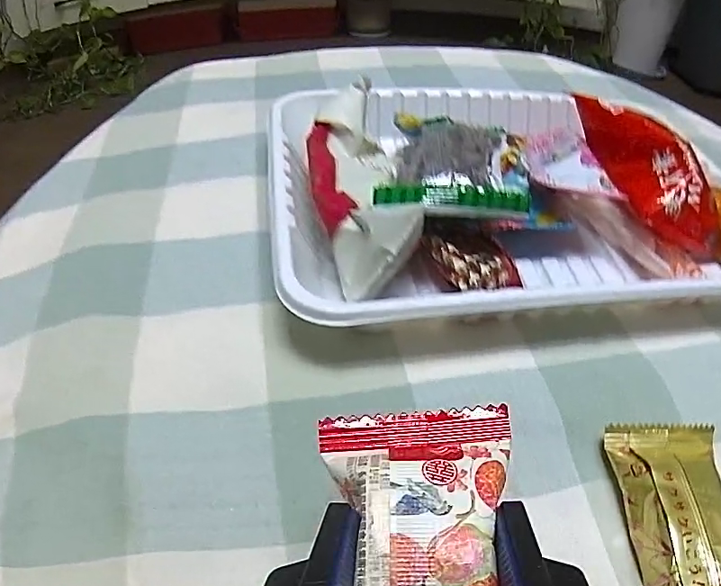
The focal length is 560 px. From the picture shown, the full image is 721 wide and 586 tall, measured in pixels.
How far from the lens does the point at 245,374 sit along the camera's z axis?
214mm

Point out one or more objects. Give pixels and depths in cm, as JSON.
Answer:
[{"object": "lychee packet", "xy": [419, 550], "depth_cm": 10.7}]

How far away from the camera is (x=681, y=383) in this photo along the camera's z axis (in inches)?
8.43

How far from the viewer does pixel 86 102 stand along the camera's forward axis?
153.1cm

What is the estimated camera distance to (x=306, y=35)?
71.04 inches

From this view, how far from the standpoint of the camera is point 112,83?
5.198ft

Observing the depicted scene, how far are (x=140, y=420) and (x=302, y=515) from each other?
0.074 metres

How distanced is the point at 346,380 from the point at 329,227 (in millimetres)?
68

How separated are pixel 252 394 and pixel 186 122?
0.807 ft

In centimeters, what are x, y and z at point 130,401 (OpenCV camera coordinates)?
(-9.2, 3.9, 20.4)

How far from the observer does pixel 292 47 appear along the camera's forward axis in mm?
1750

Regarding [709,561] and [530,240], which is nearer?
[709,561]

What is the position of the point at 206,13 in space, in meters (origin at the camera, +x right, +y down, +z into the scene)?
(-0.545, -0.976, 1.703)

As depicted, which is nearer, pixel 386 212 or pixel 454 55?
pixel 386 212

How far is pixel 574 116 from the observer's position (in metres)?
0.365

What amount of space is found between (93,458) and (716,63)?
2.280 meters

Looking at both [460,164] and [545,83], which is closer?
[460,164]

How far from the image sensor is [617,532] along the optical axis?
16.6 centimetres
